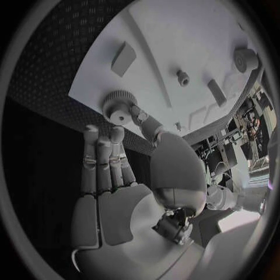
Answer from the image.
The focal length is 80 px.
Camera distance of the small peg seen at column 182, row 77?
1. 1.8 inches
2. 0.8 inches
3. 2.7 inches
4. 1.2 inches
3. 2.7 inches
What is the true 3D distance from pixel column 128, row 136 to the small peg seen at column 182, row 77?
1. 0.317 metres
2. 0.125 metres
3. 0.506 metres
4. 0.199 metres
4. 0.199 metres
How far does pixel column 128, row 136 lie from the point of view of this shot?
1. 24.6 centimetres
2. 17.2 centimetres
1. 24.6 centimetres
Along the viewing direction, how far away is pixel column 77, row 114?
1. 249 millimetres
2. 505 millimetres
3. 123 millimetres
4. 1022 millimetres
3. 123 millimetres
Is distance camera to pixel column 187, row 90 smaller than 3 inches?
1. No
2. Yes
1. No
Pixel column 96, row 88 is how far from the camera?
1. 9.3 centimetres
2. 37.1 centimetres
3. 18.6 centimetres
1. 9.3 centimetres
